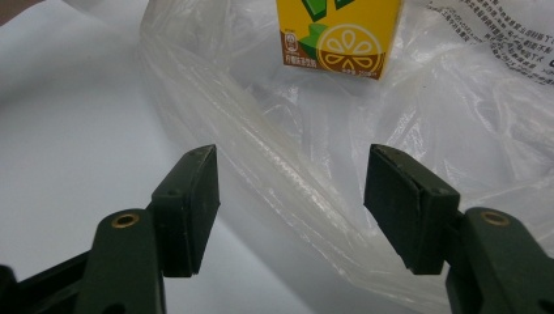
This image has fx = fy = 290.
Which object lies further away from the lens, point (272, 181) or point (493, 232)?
point (272, 181)

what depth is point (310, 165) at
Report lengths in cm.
16.8

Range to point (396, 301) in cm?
12.7

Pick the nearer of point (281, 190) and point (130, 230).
point (130, 230)

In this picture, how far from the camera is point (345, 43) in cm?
15.4

